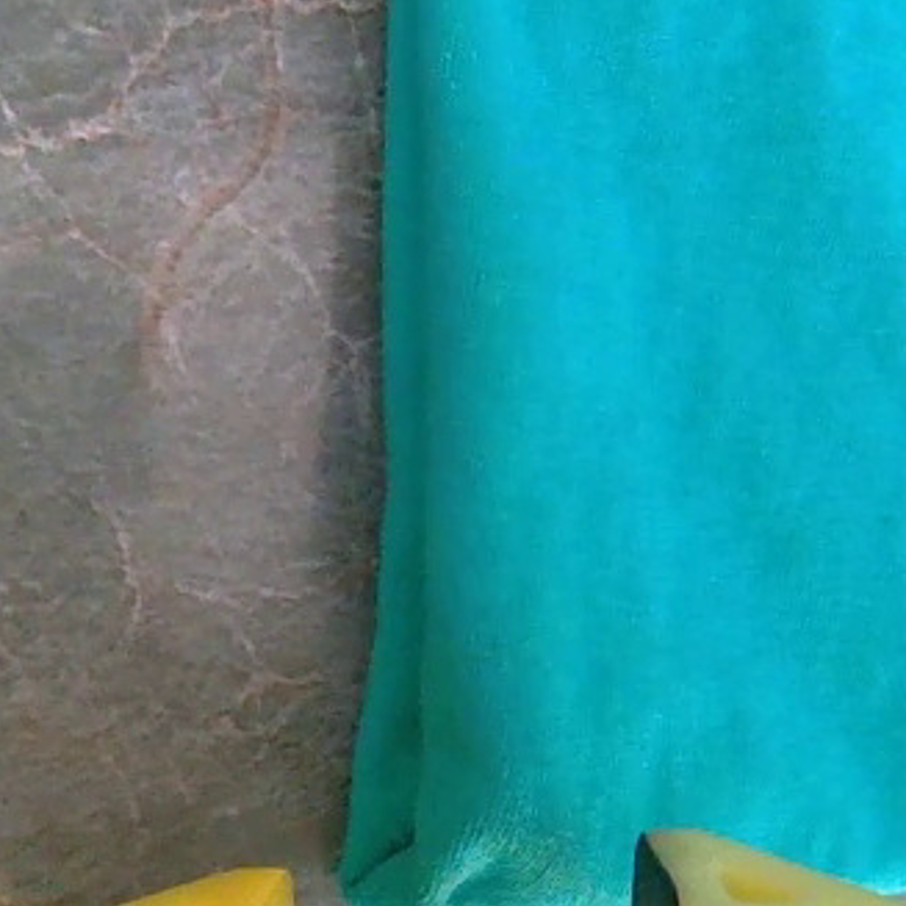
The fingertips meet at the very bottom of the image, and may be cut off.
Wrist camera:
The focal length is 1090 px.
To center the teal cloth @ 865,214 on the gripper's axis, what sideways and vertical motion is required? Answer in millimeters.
Move the gripper 46 millimeters right and 46 millimeters up.
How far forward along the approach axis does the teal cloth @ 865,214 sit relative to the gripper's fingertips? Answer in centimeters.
Around 5.9 centimeters forward.
